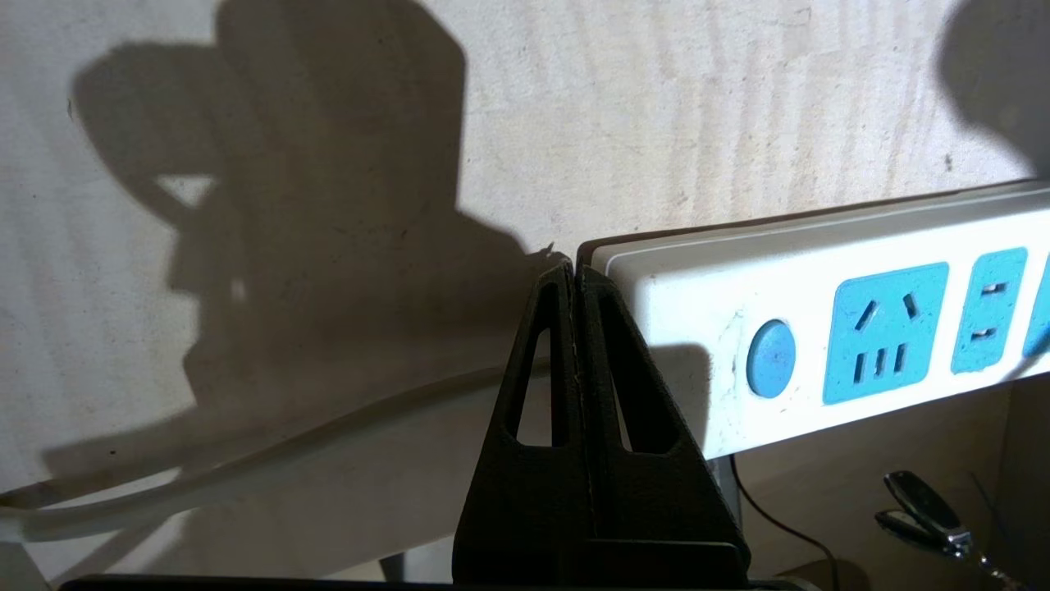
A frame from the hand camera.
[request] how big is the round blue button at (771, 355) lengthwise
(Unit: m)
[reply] 0.021 m
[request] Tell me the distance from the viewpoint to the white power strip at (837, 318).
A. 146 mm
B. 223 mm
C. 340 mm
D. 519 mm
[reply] A.
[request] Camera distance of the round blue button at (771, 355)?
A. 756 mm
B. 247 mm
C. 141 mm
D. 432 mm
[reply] C.
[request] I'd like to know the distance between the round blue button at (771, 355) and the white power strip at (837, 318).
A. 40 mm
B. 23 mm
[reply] B.
